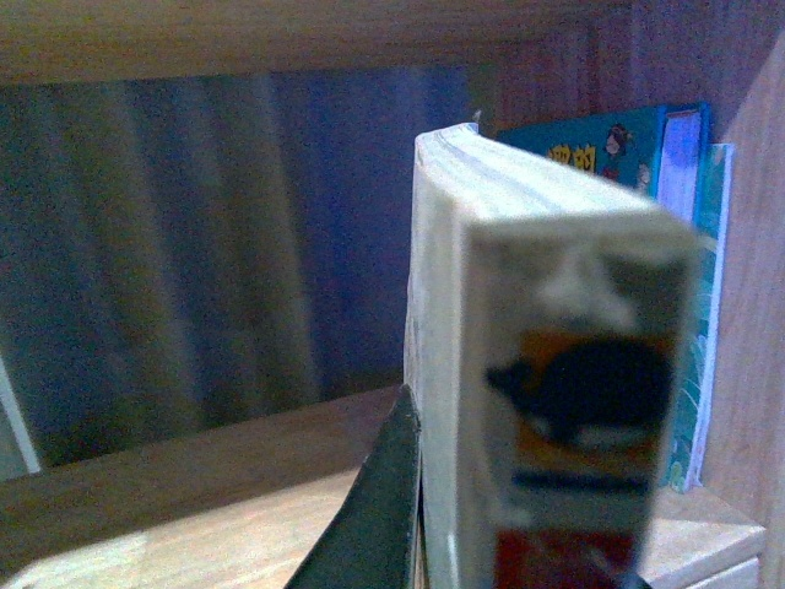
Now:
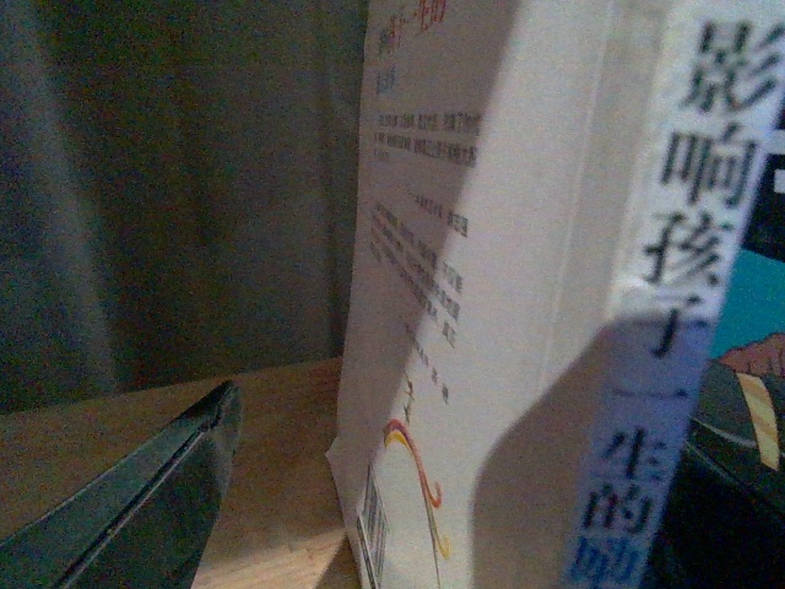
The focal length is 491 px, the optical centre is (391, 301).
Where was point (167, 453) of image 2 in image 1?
on the gripper
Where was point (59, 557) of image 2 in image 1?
on the gripper
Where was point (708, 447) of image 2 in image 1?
on the gripper
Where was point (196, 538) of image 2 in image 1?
on the gripper
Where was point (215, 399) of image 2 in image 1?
on the gripper
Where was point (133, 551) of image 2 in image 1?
on the gripper
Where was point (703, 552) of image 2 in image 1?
on the gripper
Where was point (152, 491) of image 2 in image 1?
on the gripper
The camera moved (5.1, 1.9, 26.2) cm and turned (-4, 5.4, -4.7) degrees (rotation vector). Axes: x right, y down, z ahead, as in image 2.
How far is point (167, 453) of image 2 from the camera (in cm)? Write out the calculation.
In image 1: it moves with the camera, so can't triangulate
Depth by eye ≈ 7.7 cm
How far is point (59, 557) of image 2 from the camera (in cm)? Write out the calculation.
In image 1: it moves with the camera, so can't triangulate
Depth by eye ≈ 5.9 cm
